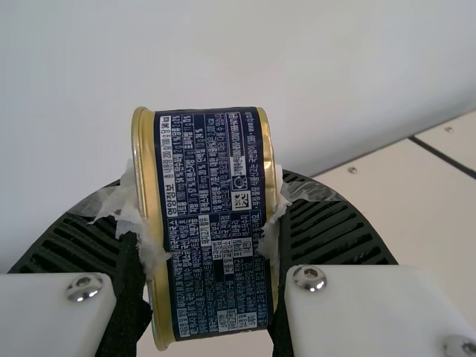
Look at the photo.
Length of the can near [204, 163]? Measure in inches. Roughly 3.2 in at its longest.
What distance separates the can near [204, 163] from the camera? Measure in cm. It's roughly 10.0 cm from the lens.
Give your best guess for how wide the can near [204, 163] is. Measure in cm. I'd estimate 4.2 cm.
